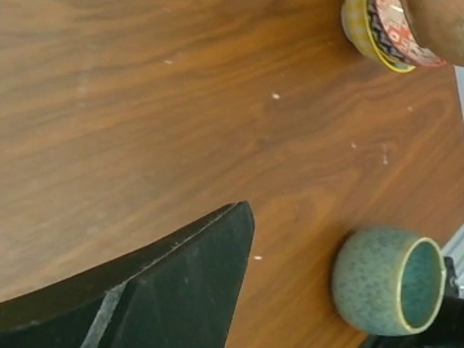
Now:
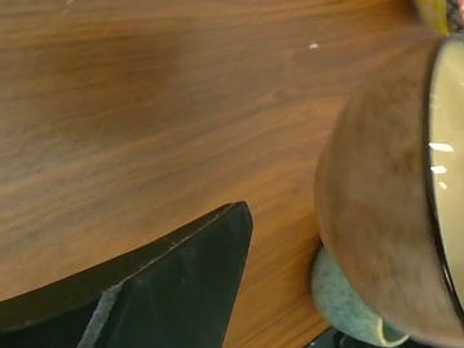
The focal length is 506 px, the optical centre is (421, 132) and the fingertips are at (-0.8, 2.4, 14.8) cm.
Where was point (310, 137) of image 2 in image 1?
[296, 172]
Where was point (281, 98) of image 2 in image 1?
[261, 145]
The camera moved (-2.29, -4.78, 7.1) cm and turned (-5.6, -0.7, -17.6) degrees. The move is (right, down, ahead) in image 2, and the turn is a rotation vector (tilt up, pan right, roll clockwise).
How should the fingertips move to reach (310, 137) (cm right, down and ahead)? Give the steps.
In image 1: (296, 172)
Lens distortion: small
Corrected for the turn = (296, 172) rotated by (5.6, 0.7, 17.6) degrees = (304, 85)
Disparity in y = 85 − 137 = -52 px
Pixels from centre = 85 − 132 = -47 px
Depth = (focal length × move down − pixels from centre × move ahead) ÷ disparity = (506 × (-4.78) − (-47) × 7.1) ÷ (-52) = (-2418.68 − (-333.7)) ÷ (-52) = -2084.98 ÷ (-52) = 40.1 cm
Right of the camera = (x − centre x) × depth ÷ focal length = (310 − 421) × 40.1 ÷ 506 = -8.8 cm
Down from the camera = (y − centre y) × depth ÷ focal length = (137 − 132) × 40.1 ÷ 506 = 0.4 cm
From the fingertips = (right, down, depth) − fingertips = (-8.8, 0.4, 40.1) − (-0.8, 2.4, 14.8) = (-8.0, -2.0, 25.3) cm
If I closed now, would that point be between the fingertips? no
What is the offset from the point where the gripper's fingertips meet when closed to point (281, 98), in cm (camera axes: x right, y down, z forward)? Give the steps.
In image 1: (261, 145)
Lens distortion: small
Corrected for the turn = (261, 145) rotated by (5.6, 0.7, 17.6) degrees = (278, 48)
Disparity in y = 48 − 98 = -50 px
Pixels from centre = 48 − 132 = -84 px
Depth = (focal length × move down − pixels from centre × move ahead) ÷ disparity = (506 × (-4.78) − (-84) × 7.1) ÷ (-50) = (-2418.68 − (-596.4)) ÷ (-50) = -1822.28 ÷ (-50) = 36.4 cm
Right of the camera = (x − centre x) × depth ÷ focal length = (281 − 421) × 36.4 ÷ 506 = -10.1 cm
Down from the camera = (y − centre y) × depth ÷ focal length = (98 − 132) × 36.4 ÷ 506 = -2.4 cm
From the fingertips = (right, down, depth) − fingertips = (-10.1, -2.4, 36.4) − (-0.8, 2.4, 14.8) = (-9.3, -4.8, 21.6) cm
If I closed now, would that point be between the fingertips? no
